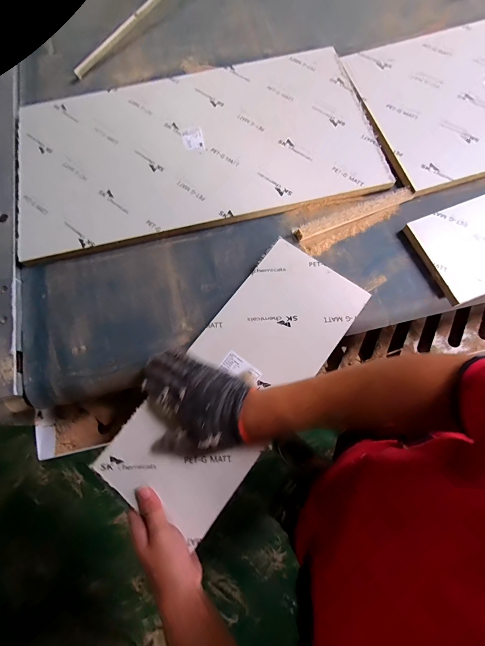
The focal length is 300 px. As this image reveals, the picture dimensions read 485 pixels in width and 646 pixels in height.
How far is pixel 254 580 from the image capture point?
1.233 metres

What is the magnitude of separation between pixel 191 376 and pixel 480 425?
0.320 meters

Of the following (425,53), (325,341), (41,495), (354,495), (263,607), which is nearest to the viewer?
(354,495)

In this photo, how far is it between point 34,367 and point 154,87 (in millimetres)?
625

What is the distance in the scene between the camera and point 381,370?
0.325m

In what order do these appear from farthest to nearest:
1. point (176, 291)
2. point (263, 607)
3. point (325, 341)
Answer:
point (263, 607), point (176, 291), point (325, 341)

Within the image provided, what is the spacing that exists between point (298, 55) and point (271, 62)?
65mm

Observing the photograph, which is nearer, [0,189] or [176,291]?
[176,291]

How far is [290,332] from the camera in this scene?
469mm

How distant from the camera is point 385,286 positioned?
1.649 ft

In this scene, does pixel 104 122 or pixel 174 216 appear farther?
pixel 104 122

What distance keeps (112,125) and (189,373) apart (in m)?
0.558

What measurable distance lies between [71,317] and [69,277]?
80mm

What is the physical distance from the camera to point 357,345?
23.88 inches

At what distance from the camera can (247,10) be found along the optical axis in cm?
74.9

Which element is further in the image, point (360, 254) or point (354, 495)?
point (360, 254)

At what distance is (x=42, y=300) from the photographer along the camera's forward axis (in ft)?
1.722

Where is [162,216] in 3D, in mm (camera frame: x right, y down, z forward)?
(-145, -196, 546)

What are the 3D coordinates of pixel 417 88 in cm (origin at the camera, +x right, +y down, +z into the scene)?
(37.5, -50.0, 63.1)

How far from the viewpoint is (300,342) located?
46.7cm

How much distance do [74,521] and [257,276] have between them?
156.7 centimetres

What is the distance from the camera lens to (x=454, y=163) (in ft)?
1.991

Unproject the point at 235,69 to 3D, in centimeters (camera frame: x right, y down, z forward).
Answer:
(-1.5, -56.8, 66.6)
